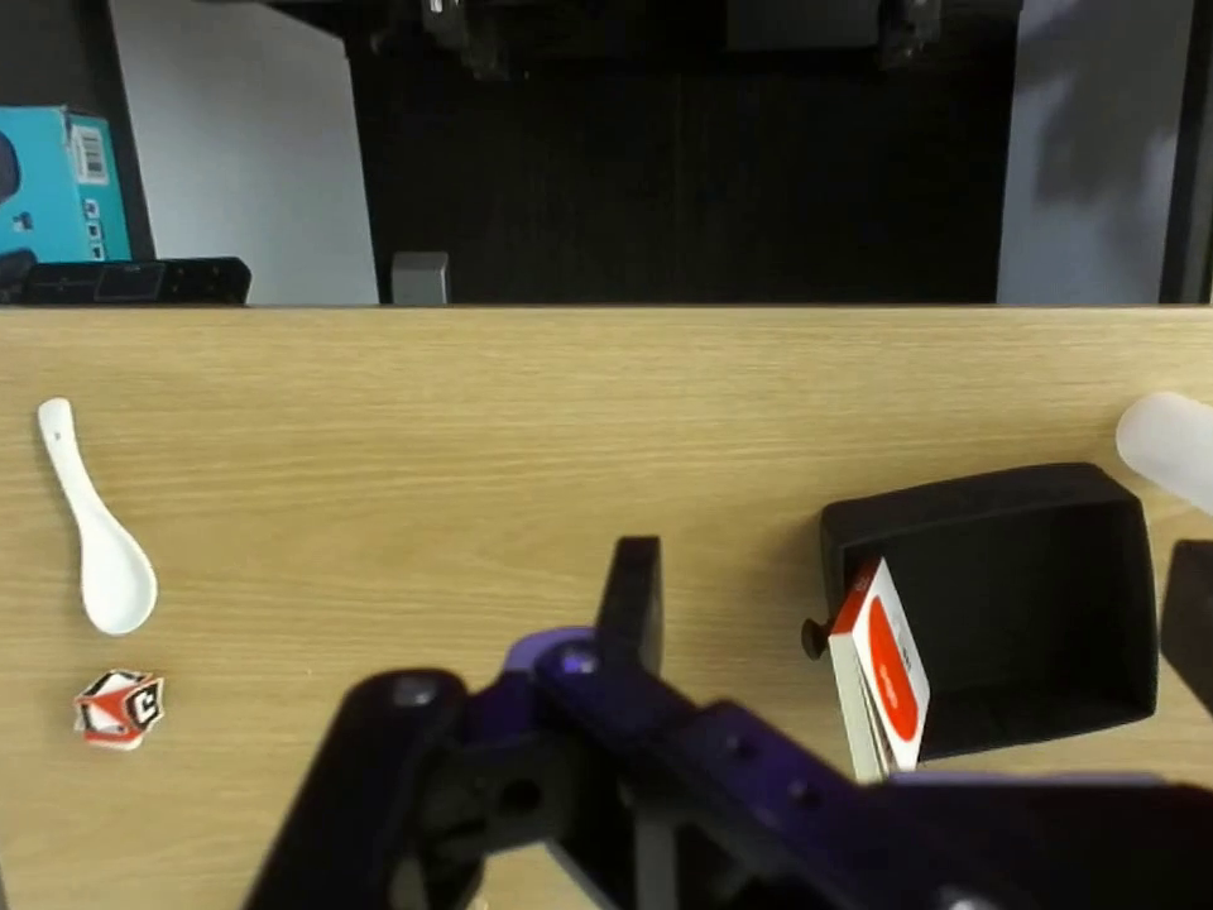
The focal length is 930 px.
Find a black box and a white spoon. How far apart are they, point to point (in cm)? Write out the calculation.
Black box: pixel (1013, 547), depth ≈ 56.1 cm
White spoon: pixel (115, 566), depth ≈ 53.3 cm
Offset in the image plane ≈ 52.4 cm
Depth offset = 56.1 - 53.3 = 2.8 cm
Total distance = √(offset in the image plane² + depth offset²) = √(52.4² + 2.8²) = 52.5 cm
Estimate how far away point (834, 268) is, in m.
1.294
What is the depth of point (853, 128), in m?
1.245
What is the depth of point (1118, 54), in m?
0.882
